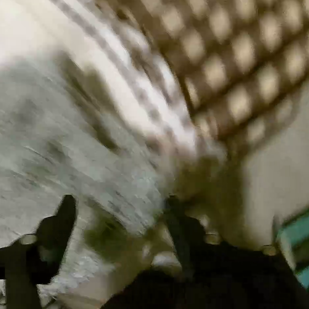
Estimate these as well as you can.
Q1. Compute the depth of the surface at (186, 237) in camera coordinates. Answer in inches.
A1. About 3.2 inches.

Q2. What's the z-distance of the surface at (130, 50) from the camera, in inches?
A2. About 6.7 inches.

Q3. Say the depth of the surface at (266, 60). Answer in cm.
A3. About 13.7 centimeters.

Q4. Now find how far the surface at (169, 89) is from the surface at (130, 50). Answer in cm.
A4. About 5.1 centimeters.

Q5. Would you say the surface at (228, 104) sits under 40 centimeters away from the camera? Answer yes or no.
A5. Yes.

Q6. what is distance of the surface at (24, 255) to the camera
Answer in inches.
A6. About 2.3 inches.

